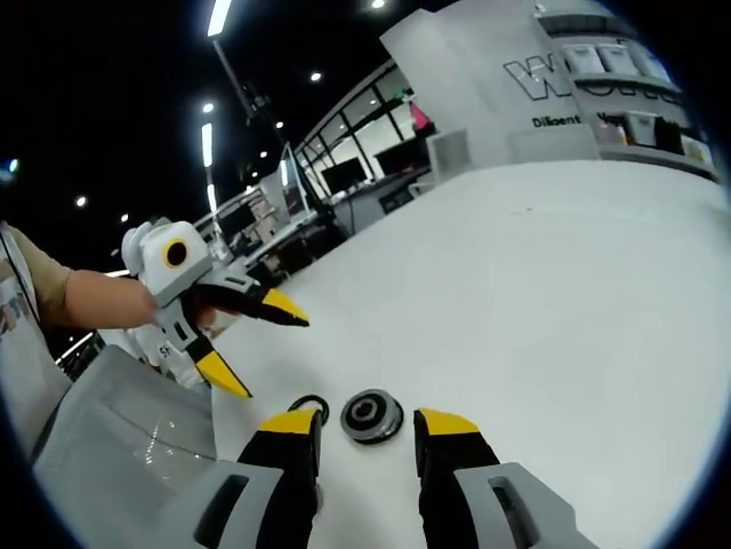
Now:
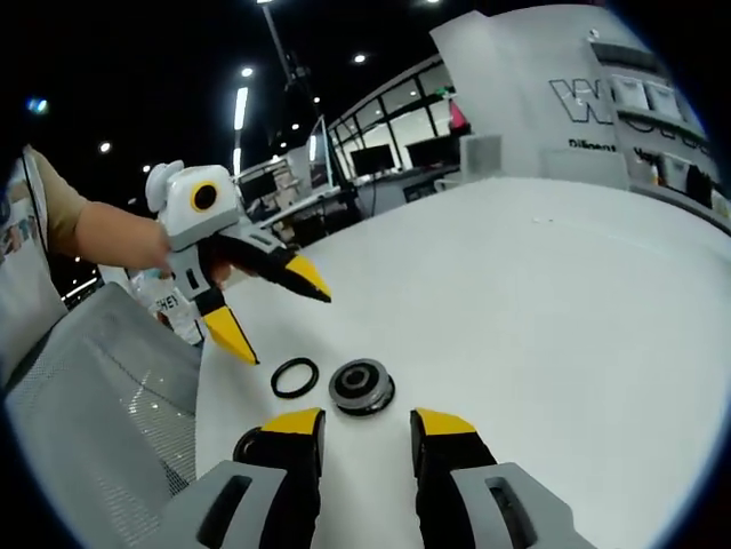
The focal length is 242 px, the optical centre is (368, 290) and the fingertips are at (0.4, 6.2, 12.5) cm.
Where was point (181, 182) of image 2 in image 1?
[152, 244]
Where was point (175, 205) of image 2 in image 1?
[151, 266]
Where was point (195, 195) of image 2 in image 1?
[167, 253]
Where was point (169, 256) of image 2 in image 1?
[157, 313]
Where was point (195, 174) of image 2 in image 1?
[164, 234]
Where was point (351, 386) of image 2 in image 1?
[361, 418]
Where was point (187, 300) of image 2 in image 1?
[180, 351]
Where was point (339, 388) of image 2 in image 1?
[350, 421]
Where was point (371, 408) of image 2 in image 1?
[384, 434]
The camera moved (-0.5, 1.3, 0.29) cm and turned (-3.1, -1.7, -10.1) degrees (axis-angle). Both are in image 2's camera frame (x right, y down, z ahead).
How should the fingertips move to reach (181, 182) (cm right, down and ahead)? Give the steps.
Same point in image 1: (152, 244)
Lens distortion: too large to triangulate
Depth by eye ≈ 13.4 cm
Right of the camera ≈ -14.8 cm
Down from the camera ≈ -8.6 cm
From the fingertips = (right, down, depth) - fingertips = (-14.8, -8.6, 13.4) - (0.4, 6.2, 12.5) = (-15.2, -14.8, 0.9) cm
Is that point where the fingertips would close? no
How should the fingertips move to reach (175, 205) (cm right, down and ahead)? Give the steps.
Same point in image 1: (151, 266)
Lens distortion: too large to triangulate
Depth by eye ≈ 13.8 cm
Right of the camera ≈ -15.4 cm
Down from the camera ≈ -6.8 cm
From the fingertips = (right, down, depth) - fingertips = (-15.4, -6.8, 13.8) - (0.4, 6.2, 12.5) = (-15.8, -13.0, 1.3) cm
Is that point where the fingertips would close? no
